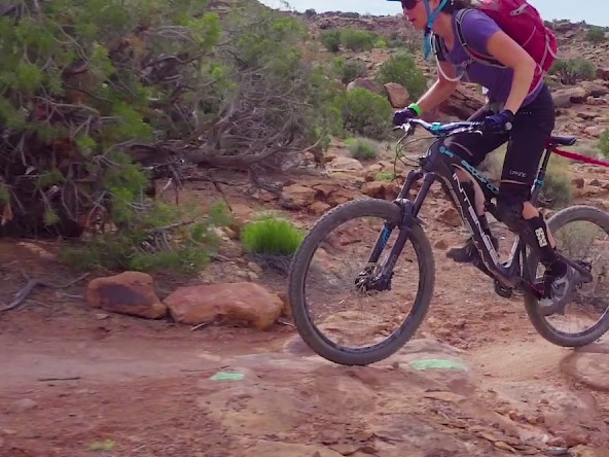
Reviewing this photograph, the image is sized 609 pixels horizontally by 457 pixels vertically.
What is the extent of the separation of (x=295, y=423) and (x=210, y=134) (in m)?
3.68

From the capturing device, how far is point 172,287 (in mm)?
5955

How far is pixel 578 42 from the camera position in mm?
44404

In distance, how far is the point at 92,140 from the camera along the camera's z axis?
5.75m

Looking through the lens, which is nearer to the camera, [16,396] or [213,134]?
[16,396]

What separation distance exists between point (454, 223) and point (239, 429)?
5.74 meters

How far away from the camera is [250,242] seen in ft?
23.0

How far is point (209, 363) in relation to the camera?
4622 mm

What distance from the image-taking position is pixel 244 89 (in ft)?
24.2

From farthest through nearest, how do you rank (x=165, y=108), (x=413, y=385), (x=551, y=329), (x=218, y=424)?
1. (x=165, y=108)
2. (x=551, y=329)
3. (x=413, y=385)
4. (x=218, y=424)

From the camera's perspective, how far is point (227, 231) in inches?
294

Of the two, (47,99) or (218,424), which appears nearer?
(218,424)

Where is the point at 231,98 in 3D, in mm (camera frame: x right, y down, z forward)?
(-538, -991, 6997)

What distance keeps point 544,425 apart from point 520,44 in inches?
73.1

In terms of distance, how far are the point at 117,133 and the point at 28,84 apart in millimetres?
657

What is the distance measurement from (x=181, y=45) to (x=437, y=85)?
2456mm

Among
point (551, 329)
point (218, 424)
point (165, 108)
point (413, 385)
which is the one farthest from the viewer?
point (165, 108)

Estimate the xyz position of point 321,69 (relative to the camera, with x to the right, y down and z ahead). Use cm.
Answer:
(17, -151, 862)

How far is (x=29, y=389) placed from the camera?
4038mm

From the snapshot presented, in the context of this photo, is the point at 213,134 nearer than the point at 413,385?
No

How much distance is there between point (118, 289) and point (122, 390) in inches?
59.6

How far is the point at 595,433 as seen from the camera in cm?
417

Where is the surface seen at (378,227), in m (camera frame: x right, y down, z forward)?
(0.37, 0.00, 4.50)
